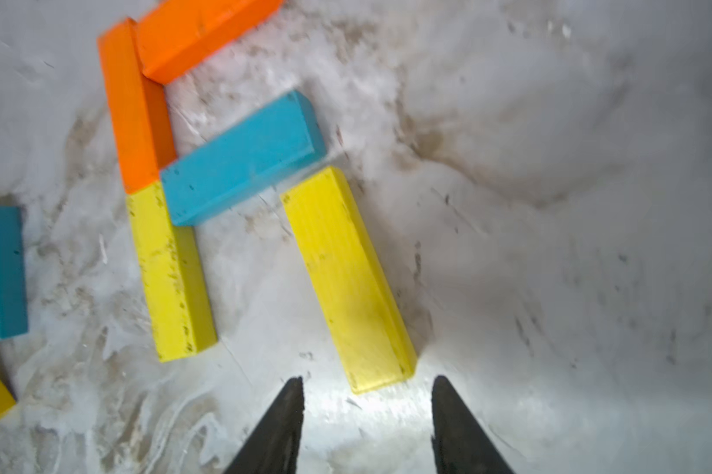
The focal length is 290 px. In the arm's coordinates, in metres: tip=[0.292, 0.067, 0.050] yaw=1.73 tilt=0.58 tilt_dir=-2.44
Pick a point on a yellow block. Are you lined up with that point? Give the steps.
Yellow block: pixel (375, 349)
Spot straight below the gripper: (390, 361)
Error right in the image ≈ -0.007 m
Error up in the image ≈ 0.003 m
Image right, in the arm's axes = (cos(yaw), sin(yaw)) = (cos(1.73), sin(1.73)) = (-0.159, 0.987)
Image up, in the arm's axes = (-sin(yaw), cos(yaw)) = (-0.987, -0.159)
Move = error right × image right + error up × image up = -0.007 × (-0.159, 0.987) + 0.003 × (-0.987, -0.159) = (-0.002, -0.007) m
New position = tip + move = (0.292, 0.067) + (-0.002, -0.007) = (0.290, 0.060) m
Length of the move = √((-0.002)² + (-0.007)²) = 0.007 m
Lined up (within 0.02 m)? 0.007 < 0.02, so yes
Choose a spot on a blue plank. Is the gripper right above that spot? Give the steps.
Blue plank: pixel (274, 145)
Spot straight below the gripper: (390, 361)
Error right in the image ≈ -0.054 m
Error up in the image ≈ 0.086 m
Image right, in the arm's axes = (cos(yaw), sin(yaw)) = (cos(1.73), sin(1.73)) = (-0.159, 0.987)
Image up, in the arm's axes = (-sin(yaw), cos(yaw)) = (-0.987, -0.159)
Move = error right × image right + error up × image up = -0.054 × (-0.159, 0.987) + 0.086 × (-0.987, -0.159) = (-0.076, -0.067) m
New position = tip + move = (0.292, 0.067) + (-0.076, -0.067) = (0.216, 0.000) m
Length of the move = √((-0.076)² + (-0.067)²) = 0.101 m
Lined up (within 0.02 m)? 0.101 ≥ 0.02, so no
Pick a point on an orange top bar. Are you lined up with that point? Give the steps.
Orange top bar: pixel (137, 105)
Spot straight below the gripper: (390, 361)
Error right in the image ≈ -0.142 m
Error up in the image ≈ 0.114 m
Image right, in the arm's axes = (cos(yaw), sin(yaw)) = (cos(1.73), sin(1.73)) = (-0.159, 0.987)
Image up, in the arm's axes = (-sin(yaw), cos(yaw)) = (-0.987, -0.159)
Move = error right × image right + error up × image up = -0.142 × (-0.159, 0.987) + 0.114 × (-0.987, -0.159) = (-0.090, -0.158) m
New position = tip + move = (0.292, 0.067) + (-0.090, -0.158) = (0.202, -0.091) m
Length of the move = √((-0.090)² + (-0.158)²) = 0.182 m
Lined up (within 0.02 m)? 0.182 ≥ 0.02, so no
